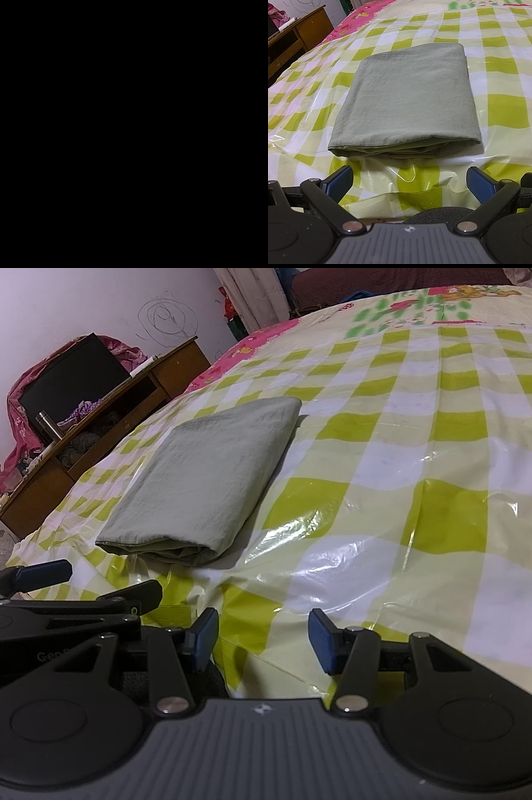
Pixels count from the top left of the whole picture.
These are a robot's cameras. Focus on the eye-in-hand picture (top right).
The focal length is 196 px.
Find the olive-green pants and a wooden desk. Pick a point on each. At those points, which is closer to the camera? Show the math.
Olive-green pants: at (407, 101), depth ≈ 25.7 cm
Wooden desk: at (276, 46), depth ≈ 112.2 cm
Depths: 25.7 < 112.2
Closer: olive-green pants
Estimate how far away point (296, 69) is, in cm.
63.8
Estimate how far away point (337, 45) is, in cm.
65.8
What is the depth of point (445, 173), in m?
0.21
